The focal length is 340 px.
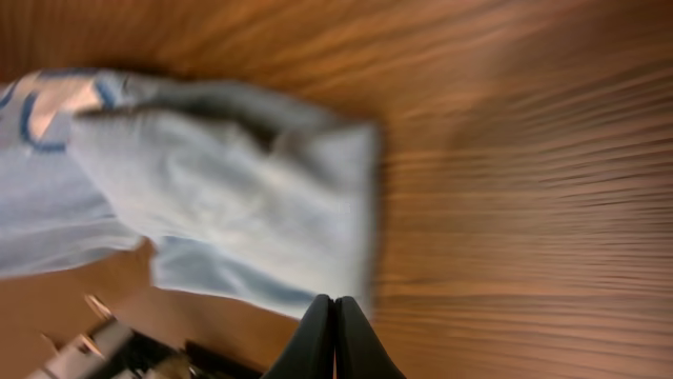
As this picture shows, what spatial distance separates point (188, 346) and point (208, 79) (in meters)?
0.538

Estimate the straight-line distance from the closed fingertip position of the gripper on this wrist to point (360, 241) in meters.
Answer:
0.093

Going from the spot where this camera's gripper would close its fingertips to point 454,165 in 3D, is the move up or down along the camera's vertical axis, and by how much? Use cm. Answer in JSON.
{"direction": "up", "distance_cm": 4.4}

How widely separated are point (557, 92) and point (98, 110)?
21.9cm

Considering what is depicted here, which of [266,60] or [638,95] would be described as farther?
[266,60]

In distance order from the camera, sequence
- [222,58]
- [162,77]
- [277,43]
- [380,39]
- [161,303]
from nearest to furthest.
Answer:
1. [380,39]
2. [277,43]
3. [222,58]
4. [162,77]
5. [161,303]

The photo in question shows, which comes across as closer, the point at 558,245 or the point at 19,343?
the point at 558,245

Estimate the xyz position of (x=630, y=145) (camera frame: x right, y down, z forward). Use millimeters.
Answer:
(93, -13, 106)

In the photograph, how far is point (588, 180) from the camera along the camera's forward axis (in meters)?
0.117

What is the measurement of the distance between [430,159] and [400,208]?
34mm

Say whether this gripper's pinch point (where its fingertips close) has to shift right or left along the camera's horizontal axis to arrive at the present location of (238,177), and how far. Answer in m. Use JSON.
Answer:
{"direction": "left", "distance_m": 0.050}

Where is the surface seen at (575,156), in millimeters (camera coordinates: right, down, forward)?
(82, -11, 115)

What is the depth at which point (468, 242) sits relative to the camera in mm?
158

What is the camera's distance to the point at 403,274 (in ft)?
0.634

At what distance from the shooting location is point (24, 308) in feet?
2.418

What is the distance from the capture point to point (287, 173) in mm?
169

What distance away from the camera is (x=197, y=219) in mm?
199

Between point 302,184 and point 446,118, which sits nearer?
point 446,118

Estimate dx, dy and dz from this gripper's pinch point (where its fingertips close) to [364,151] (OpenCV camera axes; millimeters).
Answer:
(14, -52, 61)

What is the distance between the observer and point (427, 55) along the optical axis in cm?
12.2

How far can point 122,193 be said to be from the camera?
0.201 meters

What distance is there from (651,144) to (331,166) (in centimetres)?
11.5

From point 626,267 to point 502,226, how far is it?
0.044m

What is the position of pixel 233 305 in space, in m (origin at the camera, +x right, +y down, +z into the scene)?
(-0.104, 0.123, 0.357)

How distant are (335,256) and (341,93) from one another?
9.2 centimetres

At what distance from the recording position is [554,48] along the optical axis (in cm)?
10.2

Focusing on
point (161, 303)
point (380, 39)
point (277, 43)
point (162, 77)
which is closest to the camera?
point (380, 39)
